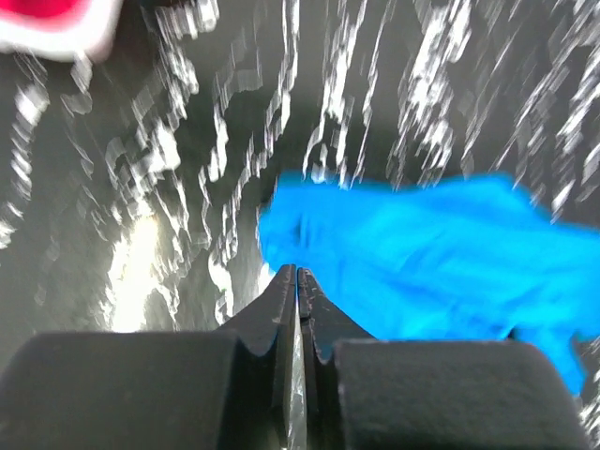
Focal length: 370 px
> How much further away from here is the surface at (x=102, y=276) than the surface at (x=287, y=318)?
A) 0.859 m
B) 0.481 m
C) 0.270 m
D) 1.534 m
C
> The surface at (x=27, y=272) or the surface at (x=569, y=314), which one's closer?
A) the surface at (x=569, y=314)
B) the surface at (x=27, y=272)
B
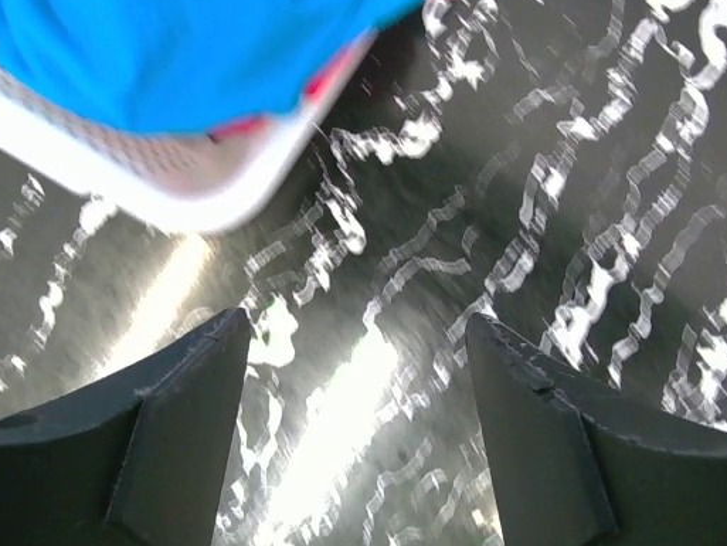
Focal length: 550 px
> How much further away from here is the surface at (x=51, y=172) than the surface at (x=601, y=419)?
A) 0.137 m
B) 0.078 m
A
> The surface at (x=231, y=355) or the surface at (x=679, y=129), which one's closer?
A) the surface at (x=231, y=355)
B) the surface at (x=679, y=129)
A
